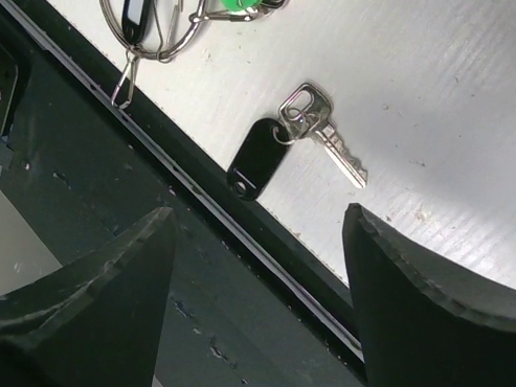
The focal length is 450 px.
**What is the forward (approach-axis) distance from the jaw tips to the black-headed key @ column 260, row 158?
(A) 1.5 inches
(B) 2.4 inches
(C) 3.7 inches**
B

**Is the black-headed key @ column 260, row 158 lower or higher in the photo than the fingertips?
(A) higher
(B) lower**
A

